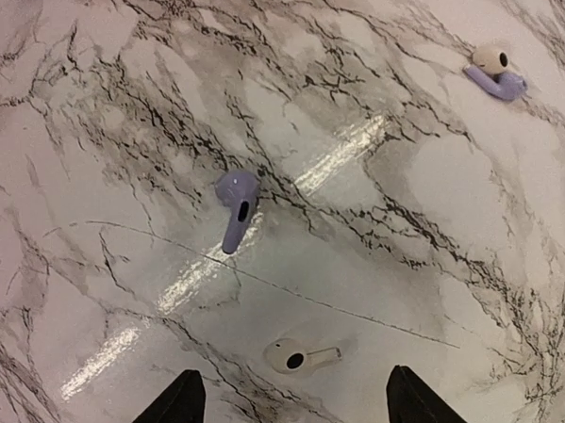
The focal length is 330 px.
What planar nudge makes the fingers point straight at the white earbud at (489,57)?
a. 4in right / 4in down
b. 4in left / 4in up
c. 4in right / 4in up
d. 4in left / 4in down
Answer: c
From the fingertips, how far forward (along the gripper axis) is the white earbud at (489,57)? No need to be exact.
Answer: 3in
